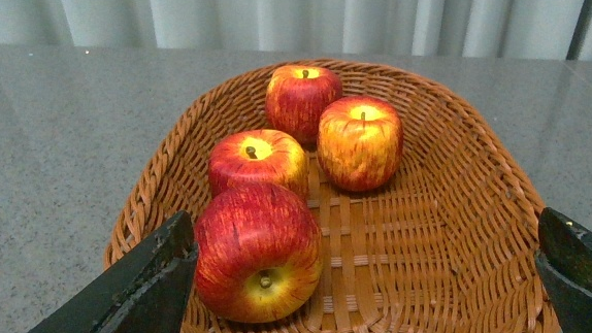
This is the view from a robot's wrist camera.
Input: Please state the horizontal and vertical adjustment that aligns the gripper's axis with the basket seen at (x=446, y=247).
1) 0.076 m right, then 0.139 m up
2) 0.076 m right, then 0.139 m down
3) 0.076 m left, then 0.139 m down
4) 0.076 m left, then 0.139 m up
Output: 2
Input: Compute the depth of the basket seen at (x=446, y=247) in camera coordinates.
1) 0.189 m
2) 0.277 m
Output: 2
